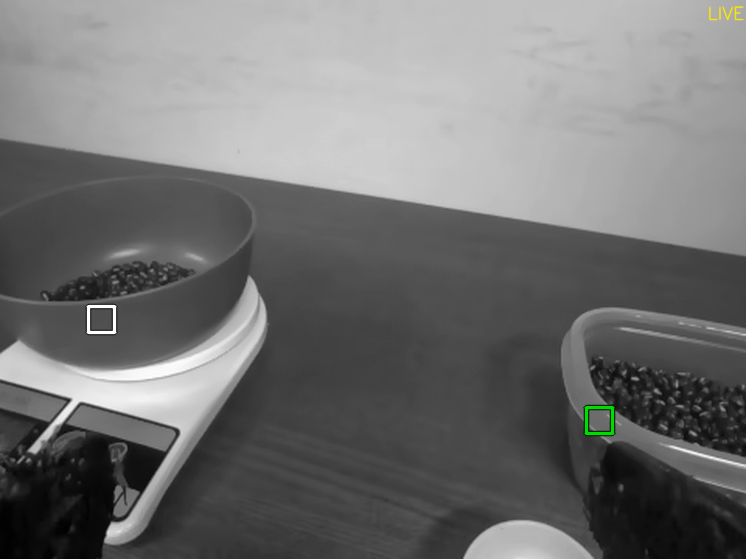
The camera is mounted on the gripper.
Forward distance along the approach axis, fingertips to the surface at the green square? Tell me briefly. Close to 4.7 inches.
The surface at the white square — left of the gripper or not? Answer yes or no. Yes.
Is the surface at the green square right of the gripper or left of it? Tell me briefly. Confirmed: right.
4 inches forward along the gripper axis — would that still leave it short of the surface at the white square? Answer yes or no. Yes.
